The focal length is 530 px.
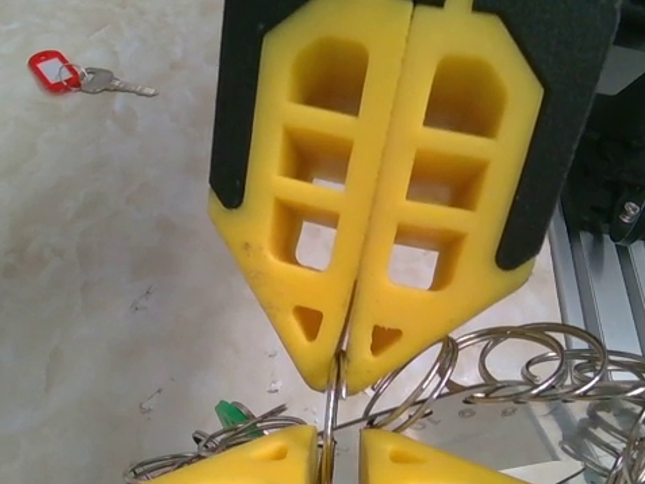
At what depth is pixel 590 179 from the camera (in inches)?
13.26

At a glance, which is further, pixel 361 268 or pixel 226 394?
pixel 226 394

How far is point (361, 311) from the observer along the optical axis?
3.35 inches

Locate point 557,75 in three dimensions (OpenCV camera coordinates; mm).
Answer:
(32, -23, 71)

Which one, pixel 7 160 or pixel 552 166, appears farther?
pixel 7 160

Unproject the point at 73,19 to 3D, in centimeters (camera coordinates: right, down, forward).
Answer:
(-18.4, -16.4, 40.0)

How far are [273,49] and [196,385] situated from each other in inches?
7.51

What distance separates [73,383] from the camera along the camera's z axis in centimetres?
23.2

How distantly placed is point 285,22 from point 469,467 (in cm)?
6.9

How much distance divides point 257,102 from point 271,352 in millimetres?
187

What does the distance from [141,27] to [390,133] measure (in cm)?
38.4

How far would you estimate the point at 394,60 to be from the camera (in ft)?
0.24

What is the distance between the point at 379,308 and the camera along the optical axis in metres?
0.08

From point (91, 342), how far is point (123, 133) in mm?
143

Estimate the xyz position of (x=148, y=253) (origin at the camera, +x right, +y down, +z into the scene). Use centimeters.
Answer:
(-9.1, 0.6, 27.9)

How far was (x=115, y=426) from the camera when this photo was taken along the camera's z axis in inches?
8.76

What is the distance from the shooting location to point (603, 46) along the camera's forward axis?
7.0 centimetres

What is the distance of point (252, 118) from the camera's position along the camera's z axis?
0.08 meters

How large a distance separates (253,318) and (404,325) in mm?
185

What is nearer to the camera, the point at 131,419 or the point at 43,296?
the point at 131,419

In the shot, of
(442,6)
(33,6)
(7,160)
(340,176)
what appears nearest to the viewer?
(442,6)

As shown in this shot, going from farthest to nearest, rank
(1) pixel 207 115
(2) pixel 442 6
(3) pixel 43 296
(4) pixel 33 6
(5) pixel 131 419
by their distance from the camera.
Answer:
1. (4) pixel 33 6
2. (1) pixel 207 115
3. (3) pixel 43 296
4. (5) pixel 131 419
5. (2) pixel 442 6

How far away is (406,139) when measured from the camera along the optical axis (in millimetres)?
77
